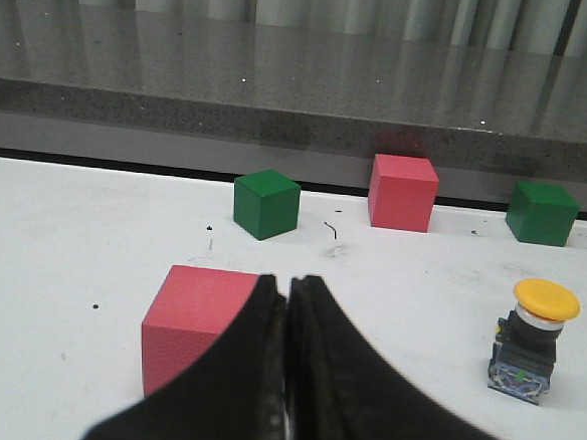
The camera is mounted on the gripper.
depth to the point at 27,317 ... 36 cm
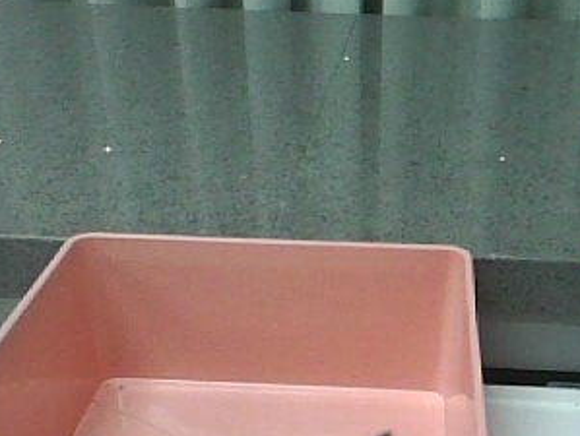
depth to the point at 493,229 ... 60 cm
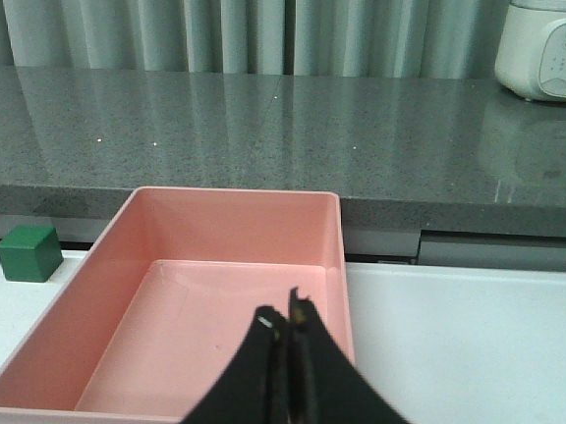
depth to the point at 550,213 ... 56 cm
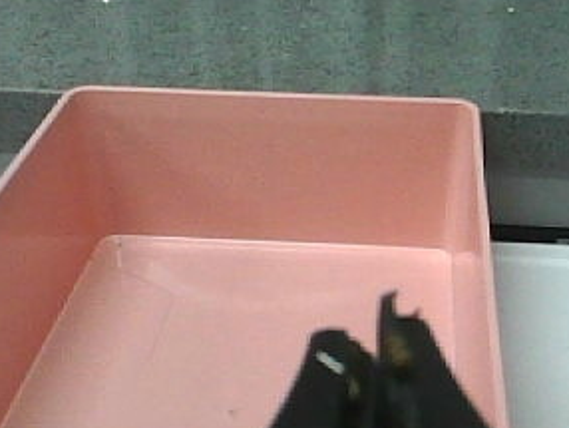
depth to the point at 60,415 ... 50 cm
